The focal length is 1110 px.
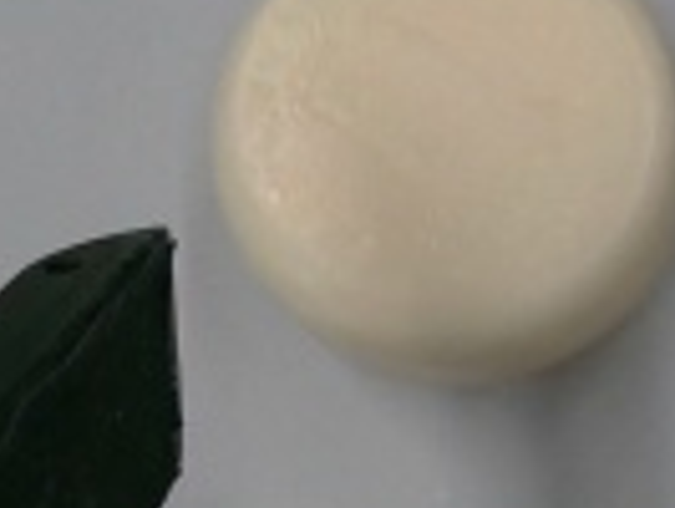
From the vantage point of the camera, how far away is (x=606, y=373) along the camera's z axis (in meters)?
0.17

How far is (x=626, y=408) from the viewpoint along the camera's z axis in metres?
0.17

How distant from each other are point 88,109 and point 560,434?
3.74 inches

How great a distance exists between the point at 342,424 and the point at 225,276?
0.100 feet

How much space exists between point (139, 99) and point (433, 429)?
0.244 ft

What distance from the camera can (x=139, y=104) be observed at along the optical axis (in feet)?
0.62

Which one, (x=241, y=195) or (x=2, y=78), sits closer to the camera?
(x=241, y=195)

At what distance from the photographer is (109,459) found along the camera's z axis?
8.5 centimetres

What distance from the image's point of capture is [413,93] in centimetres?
14.4

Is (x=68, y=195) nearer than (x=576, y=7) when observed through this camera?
No

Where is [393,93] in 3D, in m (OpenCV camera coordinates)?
(0.008, -0.021, 0.145)

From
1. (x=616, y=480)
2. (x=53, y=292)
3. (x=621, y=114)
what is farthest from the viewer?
(x=616, y=480)

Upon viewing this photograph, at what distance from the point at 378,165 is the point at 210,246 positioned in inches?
1.91

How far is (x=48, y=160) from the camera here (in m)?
0.19

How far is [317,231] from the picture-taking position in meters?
0.14

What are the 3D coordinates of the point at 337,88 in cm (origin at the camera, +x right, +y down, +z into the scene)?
(0.0, -2.2, 14.6)

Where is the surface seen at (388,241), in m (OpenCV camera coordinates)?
(0.007, -0.002, 0.141)

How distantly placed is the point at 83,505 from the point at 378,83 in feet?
0.26

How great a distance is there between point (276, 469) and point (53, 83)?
76 mm

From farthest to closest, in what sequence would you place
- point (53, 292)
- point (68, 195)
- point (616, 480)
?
point (68, 195) > point (616, 480) > point (53, 292)

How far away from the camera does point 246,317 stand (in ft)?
0.59

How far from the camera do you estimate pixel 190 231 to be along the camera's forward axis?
184 millimetres
